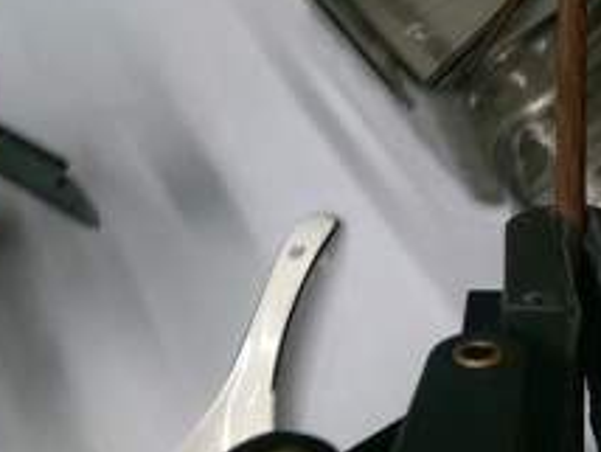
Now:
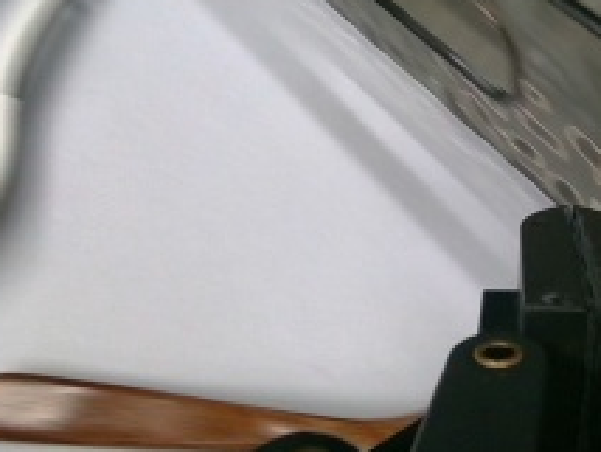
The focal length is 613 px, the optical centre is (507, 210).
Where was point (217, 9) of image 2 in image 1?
[445, 287]
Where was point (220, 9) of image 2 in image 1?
[448, 287]
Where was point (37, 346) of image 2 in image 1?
out of view
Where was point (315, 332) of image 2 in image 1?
out of view
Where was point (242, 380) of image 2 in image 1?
out of view
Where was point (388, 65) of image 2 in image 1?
out of view
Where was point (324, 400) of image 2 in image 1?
out of view
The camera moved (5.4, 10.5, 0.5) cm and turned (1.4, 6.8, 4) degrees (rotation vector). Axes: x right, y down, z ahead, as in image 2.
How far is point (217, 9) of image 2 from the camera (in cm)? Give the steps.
Same point in image 1: (445, 287)
Lens distortion: small
With the camera's turn undone = (445, 287) rotated by (-1.4, -6.8, -4) degrees = (376, 311)
Shift in y = 311 - 9 = 302 px
Pixels from centre = 311 - 210 = 101 px
Depth = (focal length · move down - pixels from centre · move ahead) / shift = (613 · 10.5 - 101 · 0.5) / 302 = (6436.5 - 50.5) / 302 = 6386 / 302 = 21.1 cm
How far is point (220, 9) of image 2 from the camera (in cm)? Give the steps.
Same point in image 1: (448, 287)
Lens distortion: small
With the camera's turn undone = (448, 287) rotated by (-1.4, -6.8, -4) degrees = (379, 310)
Shift in y = 310 - 9 = 301 px
Pixels from centre = 310 - 210 = 100 px
Depth = (focal length · move down - pixels from centre · move ahead) / shift = (613 · 10.5 - 100 · 0.5) / 301 = (6436.5 - 50) / 301 = 6386.5 / 301 = 21.2 cm
